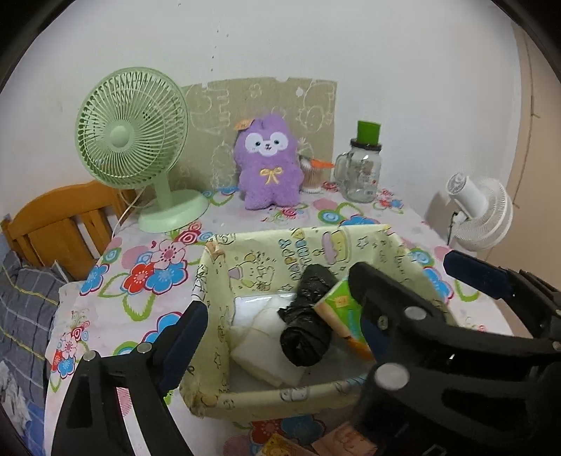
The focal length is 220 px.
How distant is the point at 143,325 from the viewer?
0.221 meters

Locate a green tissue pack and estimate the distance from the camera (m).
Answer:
(341, 301), 0.169 m

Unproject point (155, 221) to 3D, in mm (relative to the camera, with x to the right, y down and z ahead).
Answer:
(-261, -49, 388)

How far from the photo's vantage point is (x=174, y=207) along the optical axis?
1.384 ft

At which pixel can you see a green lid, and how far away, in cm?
(368, 133), 38.4 cm

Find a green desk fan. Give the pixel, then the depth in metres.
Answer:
[133,140], 0.238 metres

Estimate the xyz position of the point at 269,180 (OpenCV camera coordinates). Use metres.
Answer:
(-0.027, -0.127, 0.415)

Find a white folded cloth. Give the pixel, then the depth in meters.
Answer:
(259,347), 0.178 meters

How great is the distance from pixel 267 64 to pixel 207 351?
1.797ft

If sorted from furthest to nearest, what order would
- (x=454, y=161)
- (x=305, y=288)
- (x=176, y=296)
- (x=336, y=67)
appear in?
(x=454, y=161) > (x=336, y=67) > (x=176, y=296) > (x=305, y=288)

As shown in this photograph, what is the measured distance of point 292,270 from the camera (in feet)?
0.744

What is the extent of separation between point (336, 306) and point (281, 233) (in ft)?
0.282

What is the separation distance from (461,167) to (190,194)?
3.156 ft

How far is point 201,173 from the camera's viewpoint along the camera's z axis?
1.676 feet

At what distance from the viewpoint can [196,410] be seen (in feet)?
0.274

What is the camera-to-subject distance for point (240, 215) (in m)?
0.426

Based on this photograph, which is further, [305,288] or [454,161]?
[454,161]

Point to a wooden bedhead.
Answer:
(59, 224)

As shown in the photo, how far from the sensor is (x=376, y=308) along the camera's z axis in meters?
0.071

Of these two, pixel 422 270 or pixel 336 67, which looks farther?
pixel 336 67

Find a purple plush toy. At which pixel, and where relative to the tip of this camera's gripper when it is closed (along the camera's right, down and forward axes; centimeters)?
(268, 165), offset (-2.7, -19.3, 28.1)

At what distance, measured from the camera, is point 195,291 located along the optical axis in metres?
0.150

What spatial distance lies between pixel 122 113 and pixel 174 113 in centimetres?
8.6
